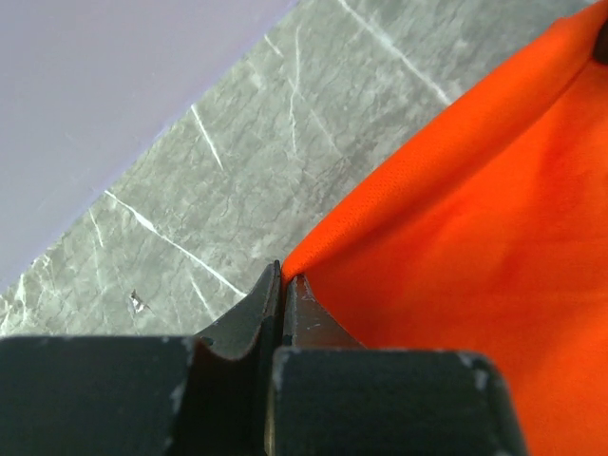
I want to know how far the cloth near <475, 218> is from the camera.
approx. 18.6 cm
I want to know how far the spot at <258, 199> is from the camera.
approx. 24.7 cm
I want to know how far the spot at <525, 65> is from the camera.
approx. 16.9 cm
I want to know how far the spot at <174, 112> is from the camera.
approx. 28.4 cm
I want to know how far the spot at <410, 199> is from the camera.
approx. 17.1 cm
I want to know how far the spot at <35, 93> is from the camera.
approx. 21.1 cm
